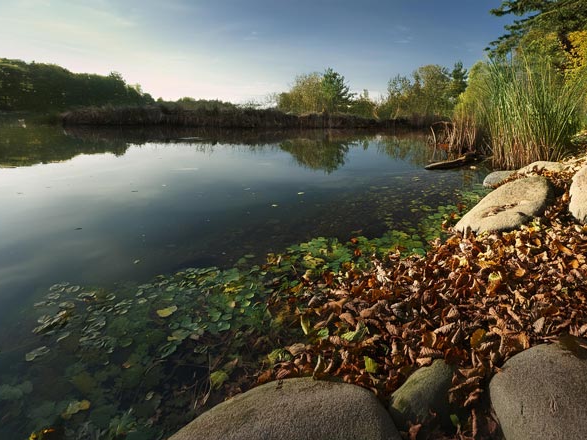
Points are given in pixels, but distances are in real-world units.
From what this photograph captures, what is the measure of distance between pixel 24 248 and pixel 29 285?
100 cm

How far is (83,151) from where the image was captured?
11.9 m

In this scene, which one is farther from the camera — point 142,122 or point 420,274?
point 142,122

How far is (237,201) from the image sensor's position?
5764mm

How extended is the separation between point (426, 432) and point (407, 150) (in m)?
12.8

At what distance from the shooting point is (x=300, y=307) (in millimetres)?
2648

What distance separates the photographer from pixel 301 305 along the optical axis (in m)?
2.68

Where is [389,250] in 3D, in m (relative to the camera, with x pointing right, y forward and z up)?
(1.10, 3.49, -0.35)

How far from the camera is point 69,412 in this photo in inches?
71.1

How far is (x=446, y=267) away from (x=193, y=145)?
1344 centimetres

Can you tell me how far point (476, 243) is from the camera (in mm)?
3077

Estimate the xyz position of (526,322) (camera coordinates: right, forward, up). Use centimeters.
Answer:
(146, 183, -64)

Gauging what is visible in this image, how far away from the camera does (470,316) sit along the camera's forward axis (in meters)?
2.04

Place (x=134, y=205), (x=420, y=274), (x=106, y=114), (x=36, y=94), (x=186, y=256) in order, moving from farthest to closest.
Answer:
1. (x=36, y=94)
2. (x=106, y=114)
3. (x=134, y=205)
4. (x=186, y=256)
5. (x=420, y=274)

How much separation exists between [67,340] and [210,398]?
120 centimetres

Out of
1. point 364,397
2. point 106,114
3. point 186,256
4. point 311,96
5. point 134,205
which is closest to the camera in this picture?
point 364,397

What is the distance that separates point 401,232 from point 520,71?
5488mm

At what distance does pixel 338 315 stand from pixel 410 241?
5.94 feet

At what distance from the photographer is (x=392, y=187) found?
659cm

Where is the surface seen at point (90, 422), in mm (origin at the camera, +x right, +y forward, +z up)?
(-1041, 1753, -1052)

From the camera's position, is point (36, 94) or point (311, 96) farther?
point (36, 94)

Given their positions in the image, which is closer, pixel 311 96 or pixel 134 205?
pixel 134 205

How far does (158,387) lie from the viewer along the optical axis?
1.98m
